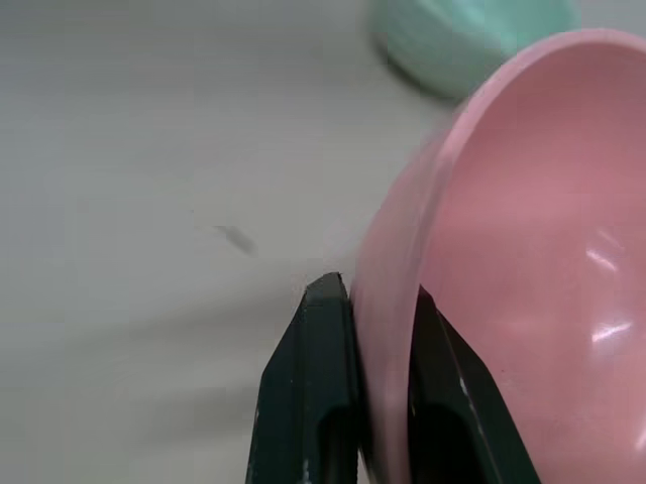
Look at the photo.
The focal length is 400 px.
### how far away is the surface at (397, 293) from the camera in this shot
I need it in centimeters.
Approximately 6.1 cm.

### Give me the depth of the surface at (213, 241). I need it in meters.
Approximately 0.170 m.

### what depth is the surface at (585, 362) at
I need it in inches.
Approximately 5.4 in.

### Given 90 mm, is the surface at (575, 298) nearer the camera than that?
No.

